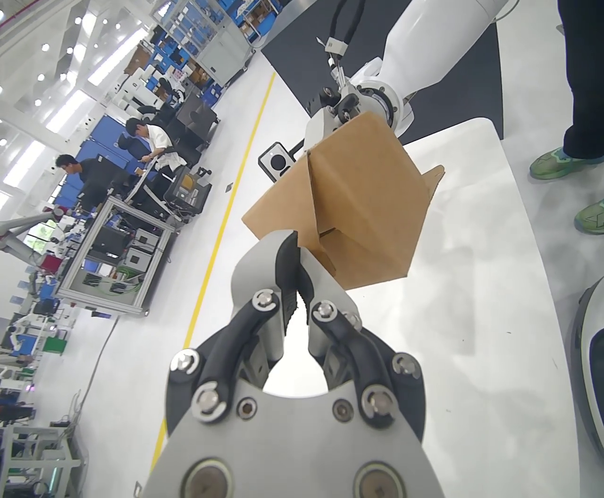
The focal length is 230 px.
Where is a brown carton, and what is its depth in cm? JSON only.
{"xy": [355, 199], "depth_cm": 11.7}
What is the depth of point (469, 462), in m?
0.245
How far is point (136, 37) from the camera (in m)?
5.092
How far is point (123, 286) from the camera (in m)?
2.614
